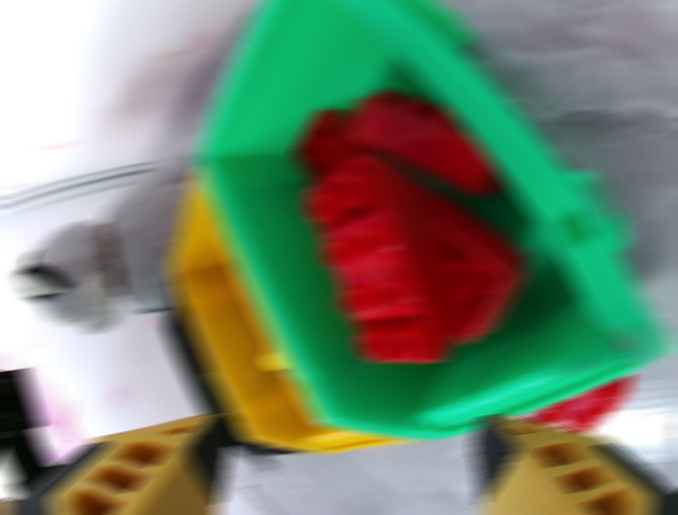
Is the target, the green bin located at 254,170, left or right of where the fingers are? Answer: left
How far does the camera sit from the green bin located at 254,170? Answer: 17.2cm
